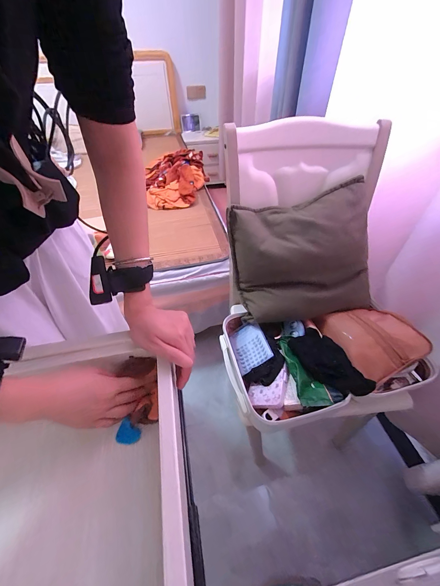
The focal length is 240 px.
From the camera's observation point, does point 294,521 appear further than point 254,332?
Yes

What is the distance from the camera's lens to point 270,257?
0.61 m

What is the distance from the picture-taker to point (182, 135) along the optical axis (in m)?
2.21

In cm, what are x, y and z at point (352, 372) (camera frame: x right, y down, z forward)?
(29.5, 17.7, 54.5)

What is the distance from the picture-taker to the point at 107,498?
330mm

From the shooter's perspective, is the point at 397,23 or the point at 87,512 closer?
the point at 87,512

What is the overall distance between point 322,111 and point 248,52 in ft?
3.05

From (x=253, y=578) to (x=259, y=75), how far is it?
81.31 inches

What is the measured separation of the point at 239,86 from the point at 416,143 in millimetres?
1457

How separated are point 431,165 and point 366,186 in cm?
12.8

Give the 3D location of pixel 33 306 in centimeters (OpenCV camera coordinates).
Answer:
(-35.2, 2.5, 46.2)

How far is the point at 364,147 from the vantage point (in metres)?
0.60

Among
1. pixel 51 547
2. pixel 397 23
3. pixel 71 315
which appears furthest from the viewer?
pixel 397 23

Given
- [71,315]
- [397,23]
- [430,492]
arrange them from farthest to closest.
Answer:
1. [430,492]
2. [397,23]
3. [71,315]

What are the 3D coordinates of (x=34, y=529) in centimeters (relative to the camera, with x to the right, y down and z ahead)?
(-23.5, 30.0, 31.1)

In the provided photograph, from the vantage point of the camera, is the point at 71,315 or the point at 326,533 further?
the point at 326,533

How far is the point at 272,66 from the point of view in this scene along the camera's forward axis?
1239mm

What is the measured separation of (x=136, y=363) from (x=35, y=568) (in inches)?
9.79

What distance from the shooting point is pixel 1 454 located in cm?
36.0

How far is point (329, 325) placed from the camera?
0.65m

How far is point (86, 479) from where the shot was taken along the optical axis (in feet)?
1.13

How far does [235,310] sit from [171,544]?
24.39 inches

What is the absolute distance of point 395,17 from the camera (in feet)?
1.94
